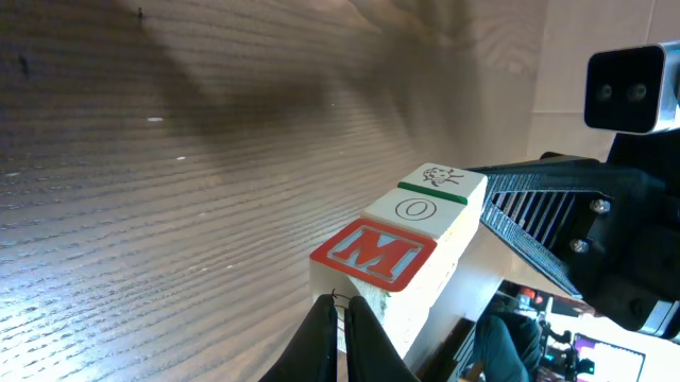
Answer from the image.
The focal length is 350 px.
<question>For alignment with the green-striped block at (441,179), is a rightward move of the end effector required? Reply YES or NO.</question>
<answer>YES</answer>
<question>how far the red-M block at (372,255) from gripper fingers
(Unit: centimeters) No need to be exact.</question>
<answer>About 2 centimeters</answer>
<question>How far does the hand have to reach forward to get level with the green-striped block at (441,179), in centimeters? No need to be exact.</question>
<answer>About 6 centimeters</answer>
